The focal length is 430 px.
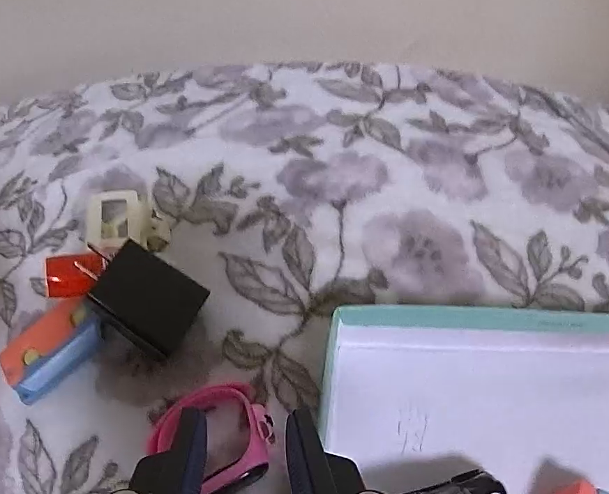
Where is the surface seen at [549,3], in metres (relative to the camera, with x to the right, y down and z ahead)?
(0.224, -0.223, 0.293)

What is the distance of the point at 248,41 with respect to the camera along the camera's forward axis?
379mm

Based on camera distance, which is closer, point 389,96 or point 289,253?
point 289,253

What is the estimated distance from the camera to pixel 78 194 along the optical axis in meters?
0.293

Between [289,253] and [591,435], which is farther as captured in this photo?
[289,253]

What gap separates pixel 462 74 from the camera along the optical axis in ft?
1.118

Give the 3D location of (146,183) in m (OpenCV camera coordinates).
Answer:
(-0.107, -0.046, 0.280)

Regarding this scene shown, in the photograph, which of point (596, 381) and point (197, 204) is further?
point (197, 204)

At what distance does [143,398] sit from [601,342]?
0.242 metres

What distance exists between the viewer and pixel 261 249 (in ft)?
0.805

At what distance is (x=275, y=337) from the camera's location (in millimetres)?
212

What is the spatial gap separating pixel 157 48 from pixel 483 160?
327 mm

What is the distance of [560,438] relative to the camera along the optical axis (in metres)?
0.163

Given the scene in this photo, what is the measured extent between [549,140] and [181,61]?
0.346 meters

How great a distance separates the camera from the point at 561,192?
0.254 metres

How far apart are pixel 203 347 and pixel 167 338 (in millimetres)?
27

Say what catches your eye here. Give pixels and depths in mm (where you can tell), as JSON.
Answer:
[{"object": "orange-and-blue case", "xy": [51, 357], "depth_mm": 193}, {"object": "teal box", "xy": [515, 315], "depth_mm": 177}, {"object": "pink watch band", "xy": [218, 397]}]

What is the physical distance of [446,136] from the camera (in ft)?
0.959
